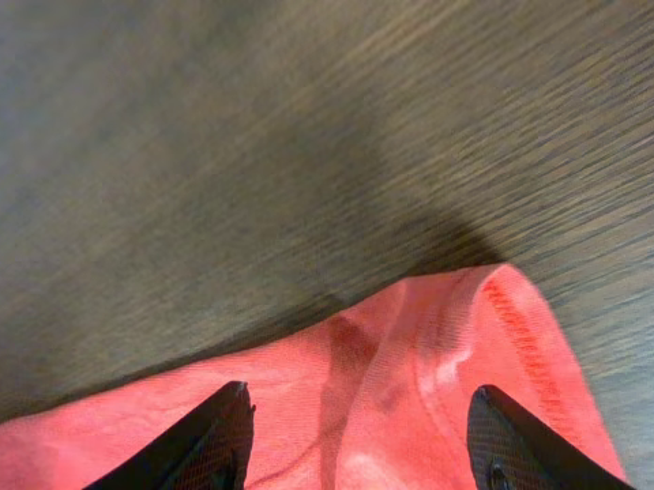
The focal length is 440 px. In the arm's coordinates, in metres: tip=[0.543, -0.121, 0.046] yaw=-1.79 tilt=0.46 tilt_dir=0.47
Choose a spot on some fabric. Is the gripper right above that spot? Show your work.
Fabric: pixel (374, 392)
Going straight down, the gripper lands at: (389, 363)
Error right in the image ~ -0.004 m
Error up in the image ~ -0.008 m
Image right, in the arm's axes = (cos(yaw), sin(yaw)) = (cos(-1.79), sin(-1.79)) = (-0.217, -0.976)
Image up, in the arm's axes = (-sin(yaw), cos(yaw)) = (0.976, -0.217)
Move = error right * image right + error up * image up = -0.004 * (-0.217, -0.976) + (-0.008) * (0.976, -0.217) = (-0.007, 0.006) m
New position = tip + move = (0.543, -0.121) + (-0.007, 0.006) = (0.536, -0.115) m
Length of the move = sqrt((-0.007)**2 + 0.006**2) = 0.009 m
Lined up (within 0.02 m)? 0.009 < 0.02, so yes
